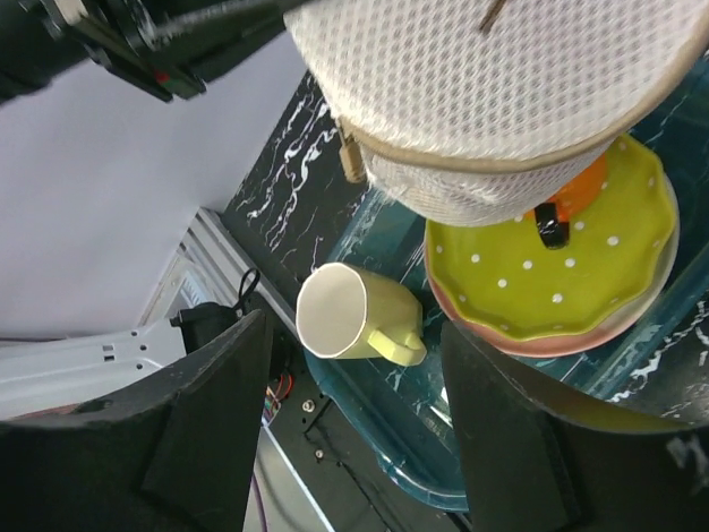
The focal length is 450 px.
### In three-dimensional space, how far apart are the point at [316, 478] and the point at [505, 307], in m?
0.292

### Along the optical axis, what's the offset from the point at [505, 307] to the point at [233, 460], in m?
-0.275

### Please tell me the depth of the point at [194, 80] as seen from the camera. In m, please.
0.178

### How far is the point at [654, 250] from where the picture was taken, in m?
0.317

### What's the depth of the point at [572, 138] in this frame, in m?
0.149

